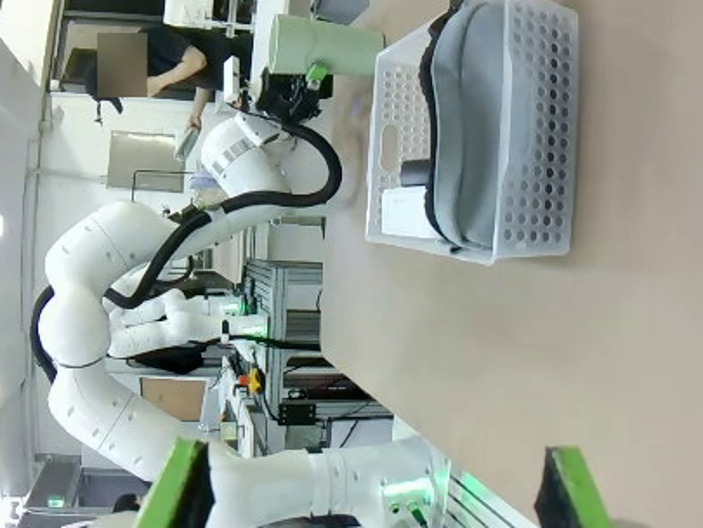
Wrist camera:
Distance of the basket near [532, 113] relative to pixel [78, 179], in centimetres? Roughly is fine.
Straight line: 555 centimetres.
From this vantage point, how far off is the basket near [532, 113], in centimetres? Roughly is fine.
Roughly 44 centimetres from the viewpoint.
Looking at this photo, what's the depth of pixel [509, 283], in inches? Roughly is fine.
21 inches.
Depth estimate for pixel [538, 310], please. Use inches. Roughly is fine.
Pixel [538, 310] sits about 20 inches away.
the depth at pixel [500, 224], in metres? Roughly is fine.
Estimated at 0.43 metres.
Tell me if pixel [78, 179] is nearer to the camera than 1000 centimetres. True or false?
True.
